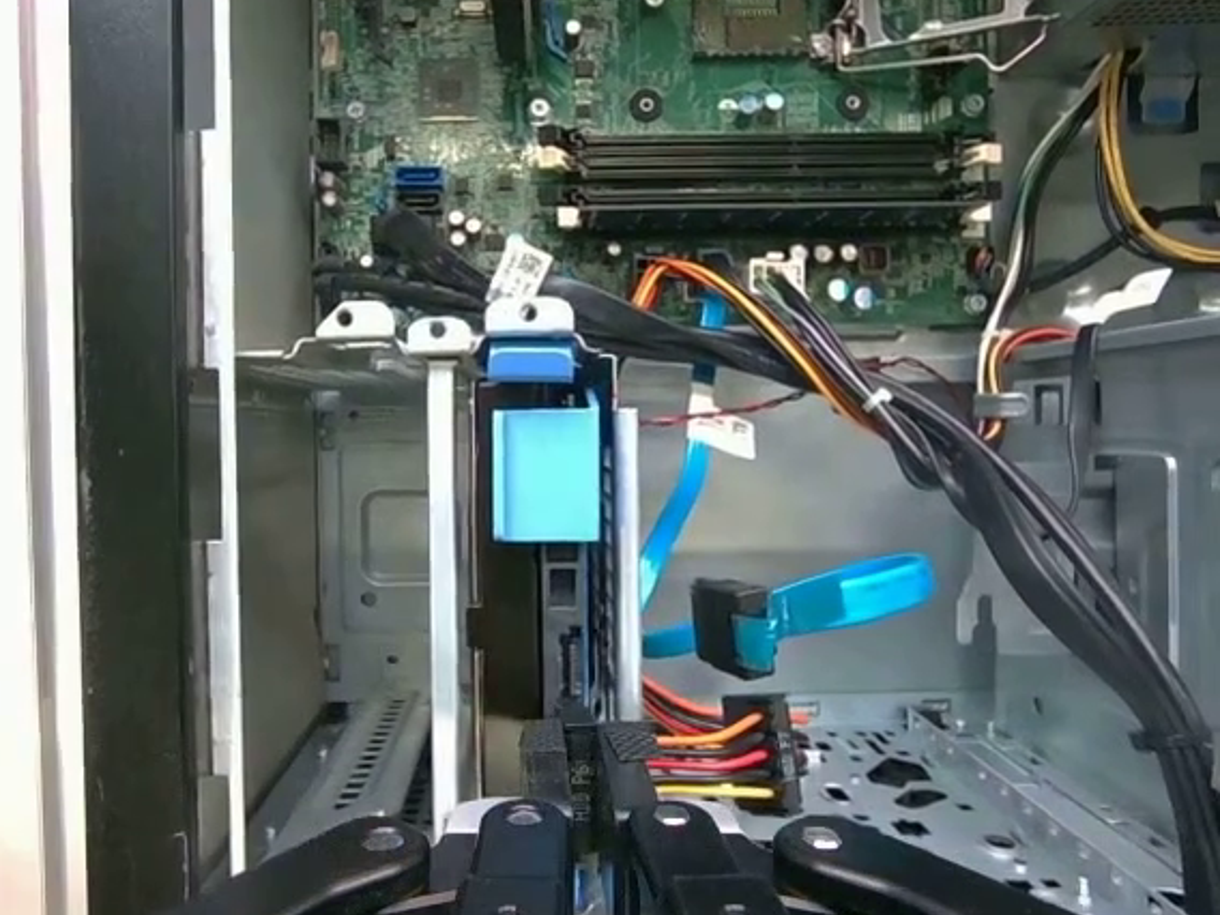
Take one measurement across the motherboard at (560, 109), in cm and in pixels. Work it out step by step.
Real span ≈ 24.2 cm
Opposite edges: (316, 104), (988, 120)
Span in pixels = sqrt((988 - 316)^2 + (120 - 104)^2) = 672 px
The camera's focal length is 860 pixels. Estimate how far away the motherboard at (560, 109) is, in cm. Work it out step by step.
Depth = focal length * real span / span in pixels = 860 * 24.2 / 672 = 31.0 cm
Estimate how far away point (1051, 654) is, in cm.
26.6
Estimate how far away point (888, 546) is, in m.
0.33
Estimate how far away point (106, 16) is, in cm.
15.1
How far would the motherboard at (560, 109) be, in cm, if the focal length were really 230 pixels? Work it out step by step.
Depth = focal length * real span / span in pixels = 230 * 24.2 / 672 = 8.3 cm
